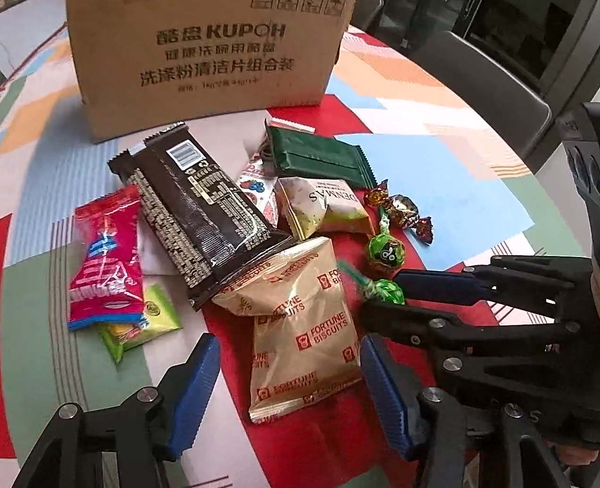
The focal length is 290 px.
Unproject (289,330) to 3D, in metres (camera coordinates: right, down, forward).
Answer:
(-0.004, 0.035, 0.115)

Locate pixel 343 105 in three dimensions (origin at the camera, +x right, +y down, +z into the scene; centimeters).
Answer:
(5.0, -15.8, 30.2)

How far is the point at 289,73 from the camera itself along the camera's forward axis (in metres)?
0.236

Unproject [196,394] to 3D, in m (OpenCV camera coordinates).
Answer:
(-0.034, 0.049, 0.082)

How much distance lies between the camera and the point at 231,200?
0.490ft

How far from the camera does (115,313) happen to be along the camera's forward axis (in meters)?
0.118

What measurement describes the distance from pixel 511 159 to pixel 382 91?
233mm

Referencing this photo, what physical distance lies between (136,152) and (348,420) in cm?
20.3

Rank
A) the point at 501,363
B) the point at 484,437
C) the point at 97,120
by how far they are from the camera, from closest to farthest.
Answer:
the point at 484,437 < the point at 501,363 < the point at 97,120

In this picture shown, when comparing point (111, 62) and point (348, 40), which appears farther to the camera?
point (348, 40)

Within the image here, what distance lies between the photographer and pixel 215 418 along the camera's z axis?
11.7cm

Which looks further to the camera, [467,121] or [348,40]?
[348,40]

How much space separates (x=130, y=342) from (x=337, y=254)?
0.132 m

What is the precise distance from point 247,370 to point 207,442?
4.3 cm

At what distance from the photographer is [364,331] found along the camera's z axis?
6.07 inches

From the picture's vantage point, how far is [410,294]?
0.165 meters

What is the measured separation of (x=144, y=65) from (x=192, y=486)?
0.272m

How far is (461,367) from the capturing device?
0.264 feet

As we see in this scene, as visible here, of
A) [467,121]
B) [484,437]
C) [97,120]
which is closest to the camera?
[484,437]

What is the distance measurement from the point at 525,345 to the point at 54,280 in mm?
244

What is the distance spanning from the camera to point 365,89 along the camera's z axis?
0.349 m

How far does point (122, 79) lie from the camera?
16.7 cm

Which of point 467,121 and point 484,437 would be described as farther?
point 467,121
